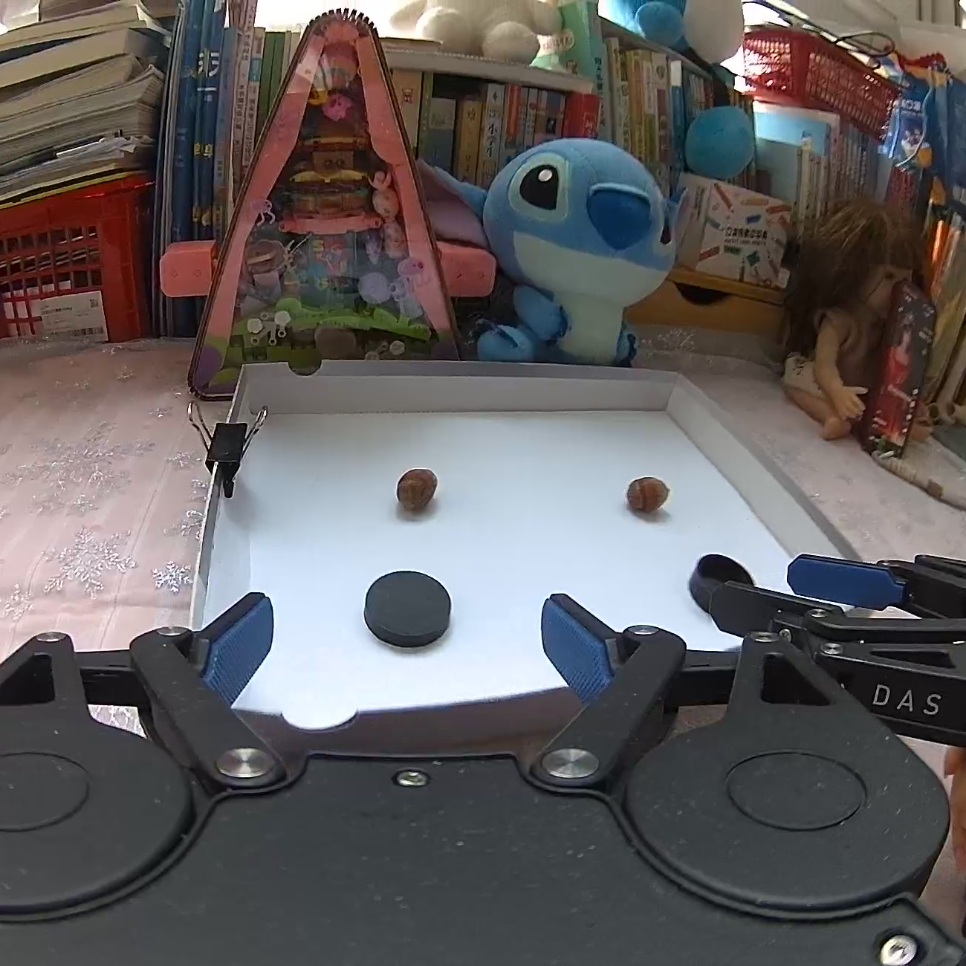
Question: Would the claim 'the black round disc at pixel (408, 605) sits to the left of the blue plush toy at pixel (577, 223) from the camera's view' be a mistake?
Answer: no

Question: If the black round disc and the blue plush toy traded places, would the blue plush toy then be on the left or right of the black round disc in the photo?
Answer: left

Question: If this photo were flipped upside down, would the black round disc appear above the blue plush toy?
Answer: yes

Question: In 'the blue plush toy is ___ the camera than the black round disc', which phrase, farther from or closer to, would make the sentence right?
Answer: farther from

Question: Suppose a laser rangefinder on the camera measures both. Which reflection returns later, the black round disc or the blue plush toy?
Answer: the blue plush toy

Question: In pixel coordinates where y counts downward from the top row, which of the blue plush toy or the black round disc has the smaller y value?
Answer: the blue plush toy

